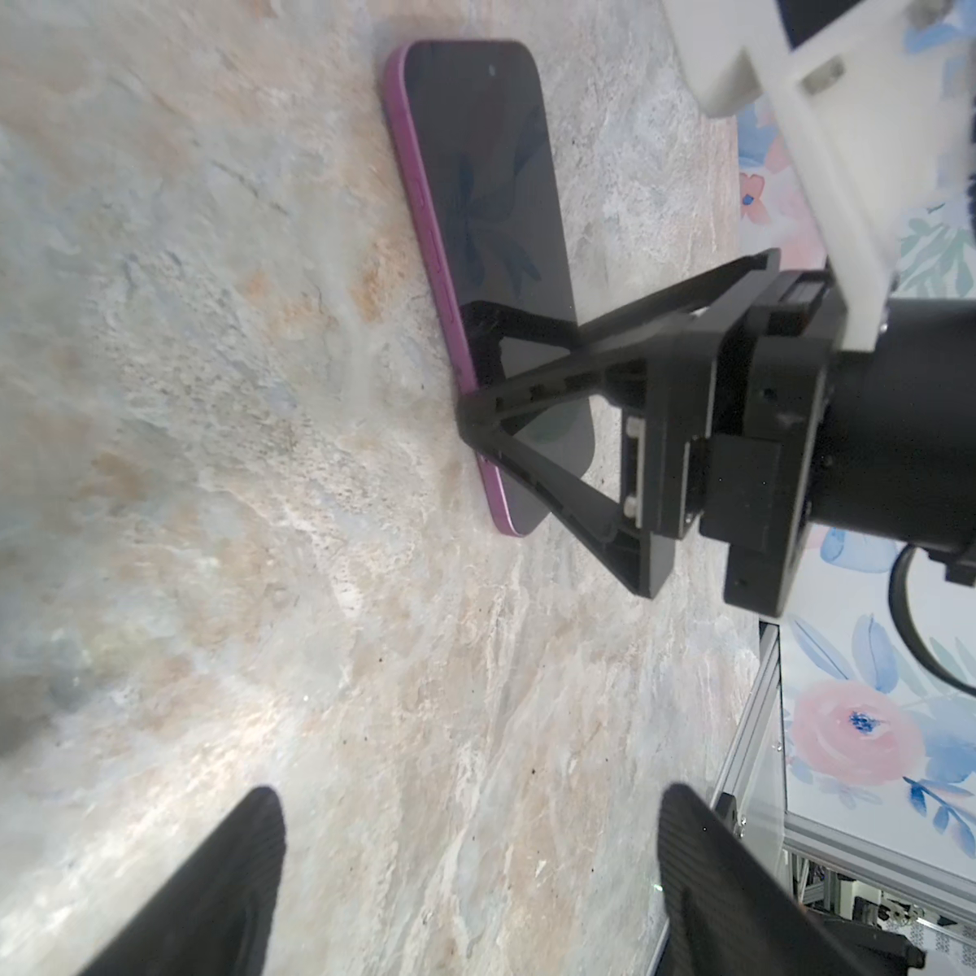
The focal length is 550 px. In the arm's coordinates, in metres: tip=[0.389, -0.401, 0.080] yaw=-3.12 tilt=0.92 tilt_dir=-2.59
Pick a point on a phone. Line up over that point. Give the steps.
Phone: pixel (460, 89)
Where the gripper would land: (269, 709)
Gap right in the picture ~ 0.055 m
Gap up in the picture ~ 0.160 m
Picture right, in the arm's axes = (cos(yaw), sin(yaw)) = (cos(-3.12), sin(-3.12)) = (-1.000, -0.022)
Picture up, in the arm's axes = (-sin(yaw), cos(yaw)) = (0.022, -1.000)
Move = gap right * picture right + gap up * picture up = 0.055 * (-1.000, -0.022) + 0.160 * (0.022, -1.000) = (-0.051, -0.161) m
New position = tip + move = (0.389, -0.401) + (-0.051, -0.161) = (0.338, -0.562) m
Length of the move = sqrt((-0.051)**2 + (-0.161)**2) = 0.169 m
Lined up before the move (within 0.02 m)? 0.169 >= 0.02, so no
